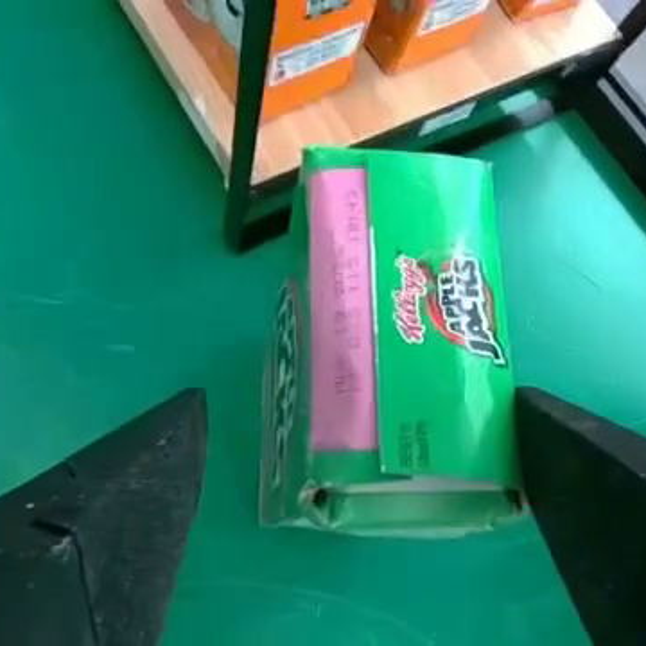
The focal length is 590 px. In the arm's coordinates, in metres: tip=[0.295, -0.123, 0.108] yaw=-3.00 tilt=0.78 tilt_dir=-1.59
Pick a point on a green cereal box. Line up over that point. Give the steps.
Green cereal box: at (397, 341)
Going straight down, the gripper lands at: (375, 419)
Error right in the picture ≈ 0.000 m
Error up in the picture ≈ 0.010 m
Picture right, in the arm's axes = (cos(yaw), sin(yaw)) = (cos(-3.00), sin(-3.00)) = (-0.990, -0.141)
Picture up, in the arm's axes = (-sin(yaw), cos(yaw)) = (0.141, -0.990)
Move = error right * picture right + error up * picture up = 0.000 * (-0.990, -0.141) + 0.010 * (0.141, -0.990) = (0.001, -0.010) m
Target = tip + move = (0.295, -0.123) + (0.001, -0.010) = (0.296, -0.133) m
Length of the move = sqrt(0.001^2 + (-0.010)^2) = 0.010 m
Already lined up (within 0.02 m)? 0.010 < 0.02, so yes
